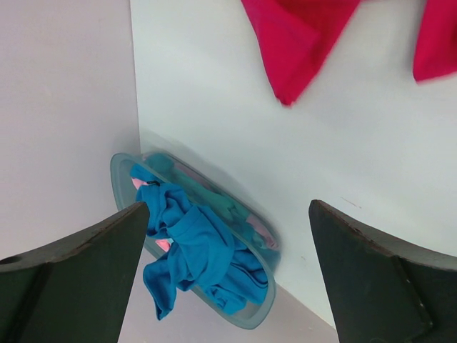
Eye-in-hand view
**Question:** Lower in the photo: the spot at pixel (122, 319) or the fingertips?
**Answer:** The spot at pixel (122, 319).

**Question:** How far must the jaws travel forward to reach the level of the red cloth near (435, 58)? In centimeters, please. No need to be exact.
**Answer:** Approx. 12 centimeters.

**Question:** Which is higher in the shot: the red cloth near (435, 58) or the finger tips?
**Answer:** The red cloth near (435, 58).

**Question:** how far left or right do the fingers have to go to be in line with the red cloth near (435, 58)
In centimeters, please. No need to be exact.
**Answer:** Right: 16 centimeters.

